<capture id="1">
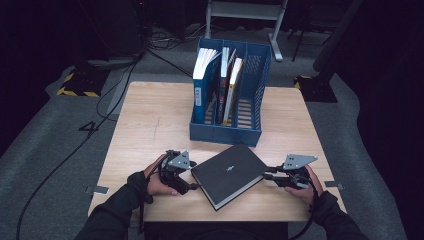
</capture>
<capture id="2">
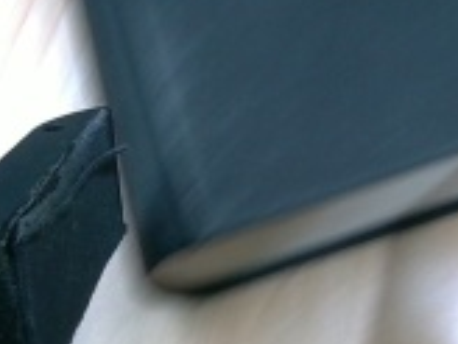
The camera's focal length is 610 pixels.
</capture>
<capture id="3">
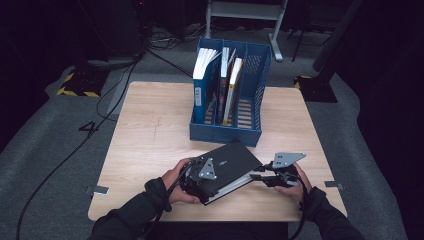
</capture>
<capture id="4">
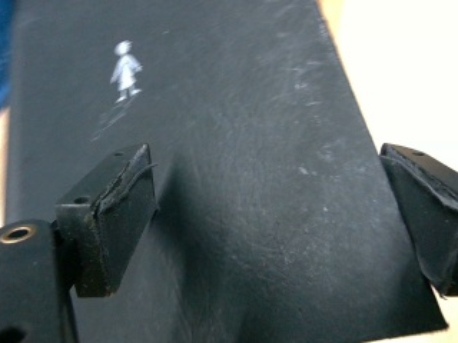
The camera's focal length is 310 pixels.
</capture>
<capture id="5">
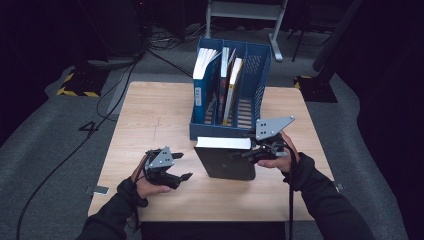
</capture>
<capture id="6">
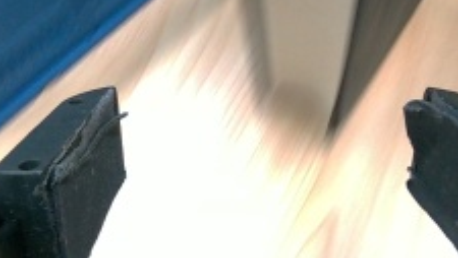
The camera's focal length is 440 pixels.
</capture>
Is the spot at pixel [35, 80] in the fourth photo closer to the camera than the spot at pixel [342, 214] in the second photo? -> No
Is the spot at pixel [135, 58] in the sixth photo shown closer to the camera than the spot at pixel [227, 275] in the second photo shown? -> No
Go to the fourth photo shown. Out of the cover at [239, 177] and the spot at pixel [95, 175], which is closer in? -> The spot at pixel [95, 175]
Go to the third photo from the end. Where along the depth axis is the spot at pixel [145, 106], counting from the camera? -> 147 mm
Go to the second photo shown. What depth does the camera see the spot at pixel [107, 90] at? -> 159 mm
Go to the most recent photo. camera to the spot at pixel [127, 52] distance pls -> 247 mm
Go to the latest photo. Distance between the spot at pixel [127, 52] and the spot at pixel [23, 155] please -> 177 mm
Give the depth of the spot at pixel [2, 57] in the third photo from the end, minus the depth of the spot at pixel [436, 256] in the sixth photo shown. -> 28 mm
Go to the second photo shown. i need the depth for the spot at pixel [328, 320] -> 136 mm
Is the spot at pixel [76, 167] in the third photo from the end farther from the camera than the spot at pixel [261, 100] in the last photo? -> No
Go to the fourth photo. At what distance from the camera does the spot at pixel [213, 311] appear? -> 95 mm
